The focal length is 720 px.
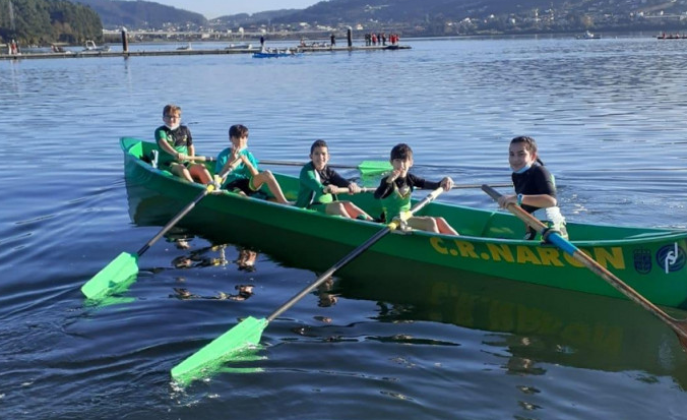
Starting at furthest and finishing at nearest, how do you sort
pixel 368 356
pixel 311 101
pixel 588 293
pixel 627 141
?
pixel 311 101
pixel 627 141
pixel 588 293
pixel 368 356

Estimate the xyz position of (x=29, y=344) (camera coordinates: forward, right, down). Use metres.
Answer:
(6.63, -2.88, 1.23)

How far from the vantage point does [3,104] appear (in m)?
30.2

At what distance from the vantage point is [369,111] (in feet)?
82.6

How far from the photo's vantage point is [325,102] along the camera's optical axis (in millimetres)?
28609

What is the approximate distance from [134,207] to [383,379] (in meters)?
7.84

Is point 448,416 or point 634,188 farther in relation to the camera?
point 634,188

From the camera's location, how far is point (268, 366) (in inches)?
243

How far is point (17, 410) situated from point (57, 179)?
10.2m

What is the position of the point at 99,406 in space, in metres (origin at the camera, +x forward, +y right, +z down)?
(5.46, -1.85, 1.49)

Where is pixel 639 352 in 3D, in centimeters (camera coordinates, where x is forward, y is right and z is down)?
(639, 266, 128)

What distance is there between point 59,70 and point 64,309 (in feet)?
168

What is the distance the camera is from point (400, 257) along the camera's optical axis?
886 cm

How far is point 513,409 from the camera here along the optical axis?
5406 mm

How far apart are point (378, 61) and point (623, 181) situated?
4868cm

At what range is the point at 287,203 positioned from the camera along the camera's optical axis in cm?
1018

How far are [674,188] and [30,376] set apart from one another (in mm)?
10127

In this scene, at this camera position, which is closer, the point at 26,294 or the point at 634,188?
the point at 26,294

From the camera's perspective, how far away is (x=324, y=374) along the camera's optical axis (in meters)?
5.99

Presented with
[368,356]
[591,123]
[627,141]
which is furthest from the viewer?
[591,123]

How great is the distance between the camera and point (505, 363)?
6189 millimetres

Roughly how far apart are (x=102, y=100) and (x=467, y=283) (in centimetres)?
2674

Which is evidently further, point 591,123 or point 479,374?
point 591,123
